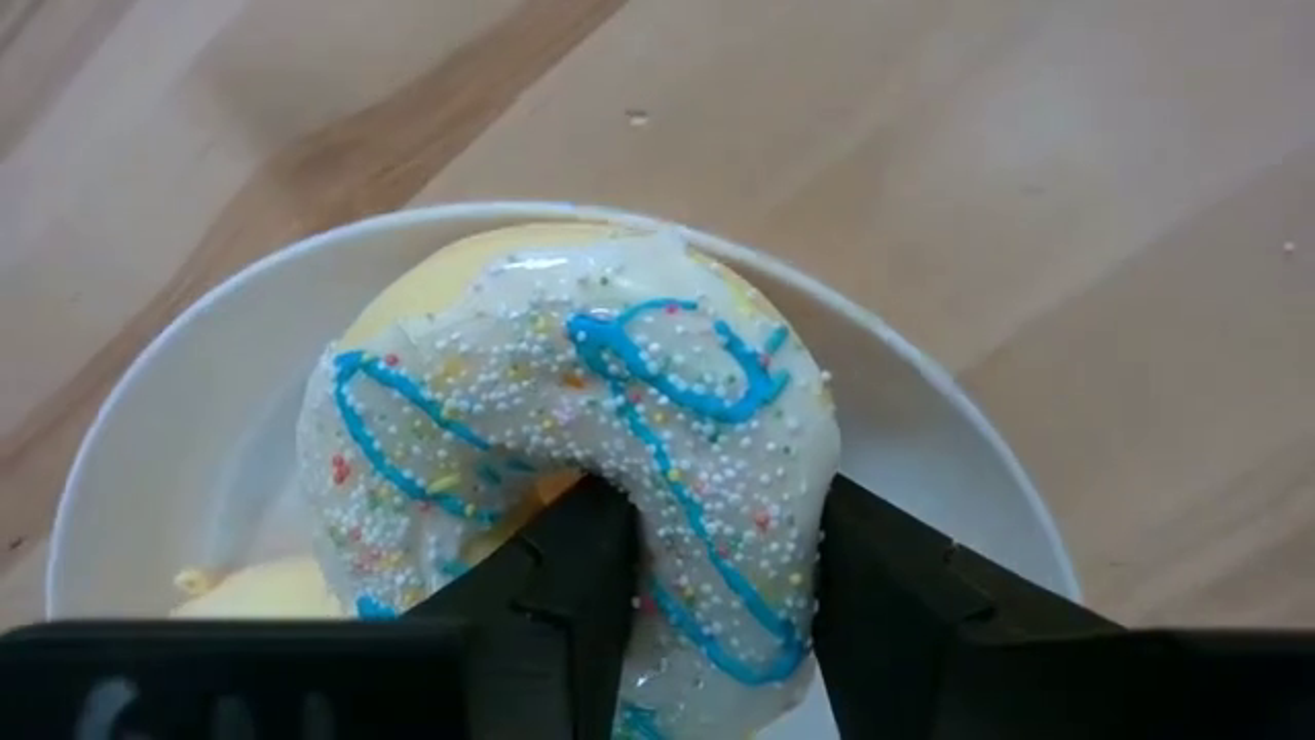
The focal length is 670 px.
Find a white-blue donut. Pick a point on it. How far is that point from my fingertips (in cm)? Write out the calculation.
Where the fingertips would meet: at (724, 492), depth ≈ 11.0 cm
White-blue donut: at (718, 597), depth ≈ 8.4 cm
Ahead = object depth - fingertip depth = 8.4 - 11.0 = -2.6 cm
Right of the fingertips ≈ -0.3 cm
Down from the fingertips ≈ 0.9 cm
Total distance = √(ahead² + right² + down²) = √((-2.6)² + (-0.3)² + 0.9²) = 2.8 cm
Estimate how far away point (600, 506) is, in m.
0.08
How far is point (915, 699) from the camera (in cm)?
6.5
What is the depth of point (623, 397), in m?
0.08
